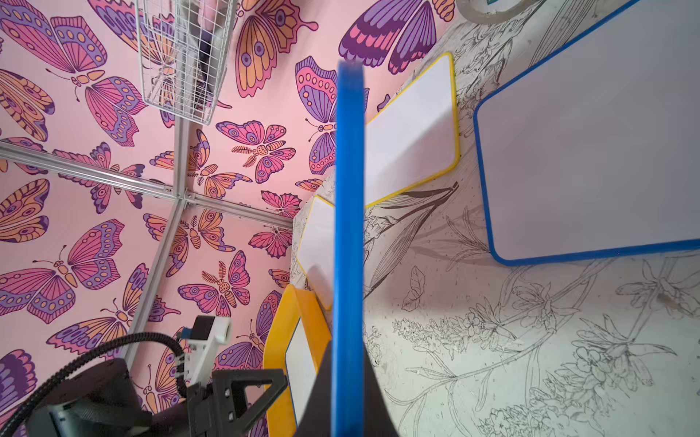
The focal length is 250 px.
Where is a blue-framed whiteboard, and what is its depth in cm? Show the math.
Pixel: (587, 131)
Edge pixels: (584, 32), (603, 257)
Apparent size = sqrt((603 - 584)**2 + (257 - 32)**2) = 226 px
Real size ~ 21.6 cm
Depth = focal length * real size / apparent size = 250 * 21.6 / 226 = 23.9 cm
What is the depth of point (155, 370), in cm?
63.2
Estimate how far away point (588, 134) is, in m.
0.232
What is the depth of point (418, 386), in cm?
32.7
